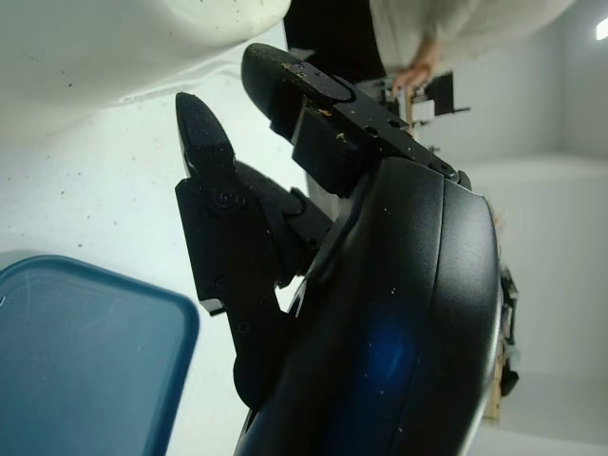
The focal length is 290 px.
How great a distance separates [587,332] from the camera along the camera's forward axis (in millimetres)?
2530

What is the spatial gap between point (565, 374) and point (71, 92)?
12.840 ft

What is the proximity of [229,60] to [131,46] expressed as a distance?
29.2cm

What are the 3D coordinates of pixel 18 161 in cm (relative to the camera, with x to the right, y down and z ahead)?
(-16.2, -3.6, 16.5)

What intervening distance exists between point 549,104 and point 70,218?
395.8 cm

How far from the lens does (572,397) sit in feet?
7.984

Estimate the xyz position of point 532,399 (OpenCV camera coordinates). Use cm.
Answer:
(218.4, 161.3, 253.8)

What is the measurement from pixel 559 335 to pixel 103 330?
144.80 inches

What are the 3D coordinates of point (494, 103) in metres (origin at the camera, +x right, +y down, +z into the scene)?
(2.109, -1.259, 2.971)

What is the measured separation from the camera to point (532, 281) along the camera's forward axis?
265.5 centimetres

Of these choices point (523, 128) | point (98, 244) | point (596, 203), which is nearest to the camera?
point (98, 244)

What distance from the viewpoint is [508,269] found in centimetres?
271.4

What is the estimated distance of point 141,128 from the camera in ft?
0.778

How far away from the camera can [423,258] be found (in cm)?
6.0

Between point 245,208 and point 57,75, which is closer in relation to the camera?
point 245,208

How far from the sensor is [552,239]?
102.39 inches

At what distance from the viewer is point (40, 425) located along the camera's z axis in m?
0.161

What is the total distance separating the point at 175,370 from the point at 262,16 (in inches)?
10.45

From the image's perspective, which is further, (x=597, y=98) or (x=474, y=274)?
(x=597, y=98)

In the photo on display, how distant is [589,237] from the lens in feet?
8.203

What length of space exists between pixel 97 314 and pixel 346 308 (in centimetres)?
20.7

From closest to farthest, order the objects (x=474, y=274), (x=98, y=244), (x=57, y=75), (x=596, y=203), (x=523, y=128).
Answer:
1. (x=474, y=274)
2. (x=57, y=75)
3. (x=98, y=244)
4. (x=596, y=203)
5. (x=523, y=128)

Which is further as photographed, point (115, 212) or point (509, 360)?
point (509, 360)
